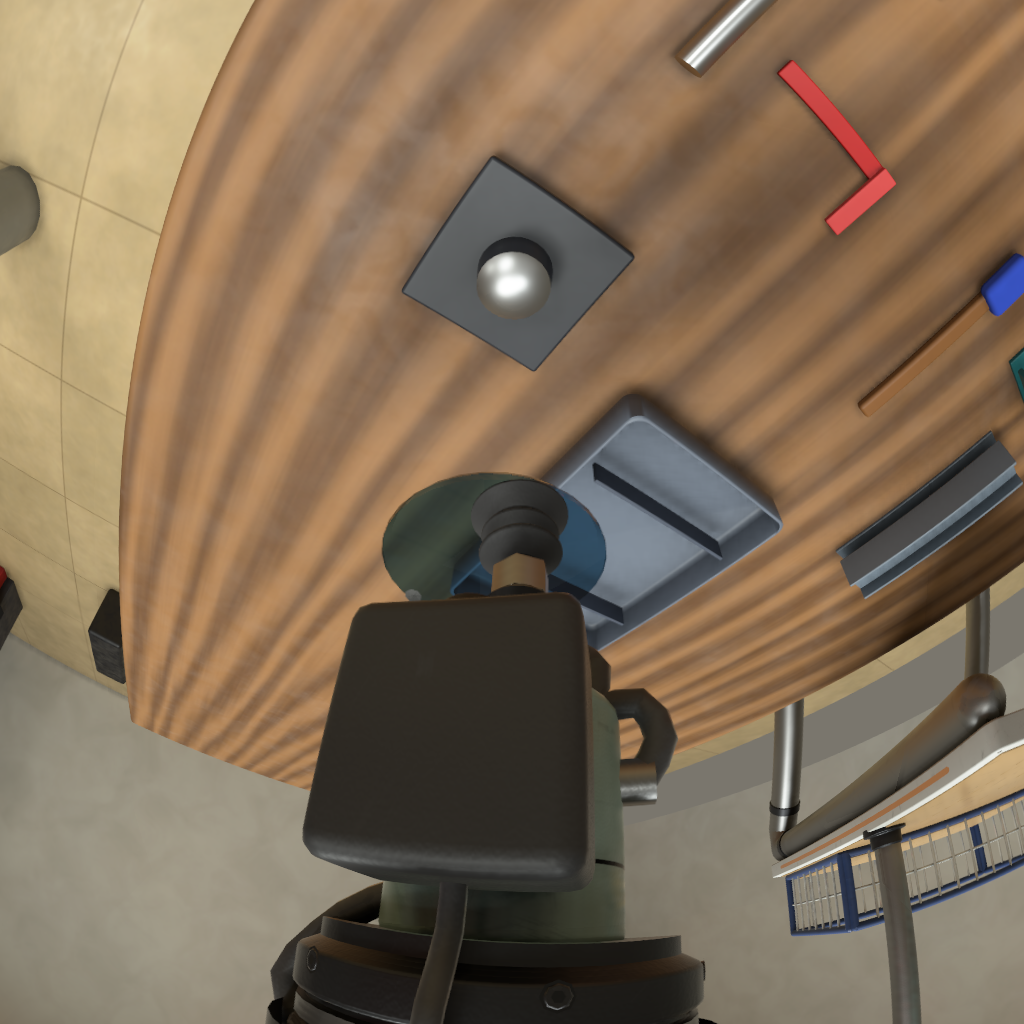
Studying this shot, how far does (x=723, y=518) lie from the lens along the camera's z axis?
389mm

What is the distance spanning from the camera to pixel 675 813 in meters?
3.993

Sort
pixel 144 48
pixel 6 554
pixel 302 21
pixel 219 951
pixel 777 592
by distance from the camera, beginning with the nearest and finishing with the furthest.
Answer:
pixel 302 21
pixel 777 592
pixel 144 48
pixel 6 554
pixel 219 951

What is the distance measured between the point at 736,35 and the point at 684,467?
27.3cm

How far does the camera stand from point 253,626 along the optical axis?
1.795 feet

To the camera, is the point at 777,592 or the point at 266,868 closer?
the point at 777,592

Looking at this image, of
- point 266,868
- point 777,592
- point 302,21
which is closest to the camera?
point 302,21

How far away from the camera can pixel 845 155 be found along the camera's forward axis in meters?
0.198

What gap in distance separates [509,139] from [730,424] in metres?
0.224

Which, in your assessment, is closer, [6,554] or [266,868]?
[6,554]

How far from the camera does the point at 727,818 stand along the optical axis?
11.621 ft

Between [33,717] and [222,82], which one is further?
[33,717]

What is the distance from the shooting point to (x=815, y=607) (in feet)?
1.565

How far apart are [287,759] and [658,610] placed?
0.860 meters

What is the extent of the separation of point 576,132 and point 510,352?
0.128 meters

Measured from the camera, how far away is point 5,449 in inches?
52.89

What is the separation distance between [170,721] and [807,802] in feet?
12.973

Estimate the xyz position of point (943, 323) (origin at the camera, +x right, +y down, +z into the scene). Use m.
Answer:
(0.287, -0.125, 0.256)

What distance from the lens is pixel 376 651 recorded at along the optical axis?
2.53 inches

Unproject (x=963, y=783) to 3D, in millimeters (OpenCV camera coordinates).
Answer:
(380, 228, 290)

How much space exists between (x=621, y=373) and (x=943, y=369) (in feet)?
0.790

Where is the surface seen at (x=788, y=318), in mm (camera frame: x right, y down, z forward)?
(165, -115, 273)

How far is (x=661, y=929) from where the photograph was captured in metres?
3.384
